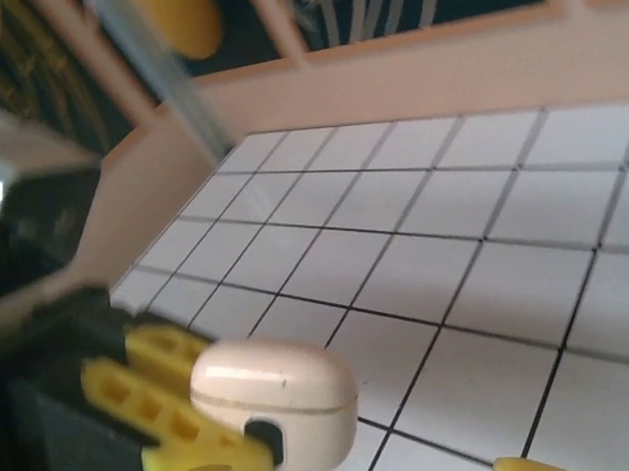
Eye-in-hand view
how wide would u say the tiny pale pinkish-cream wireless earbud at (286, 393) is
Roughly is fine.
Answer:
Approx. 3cm
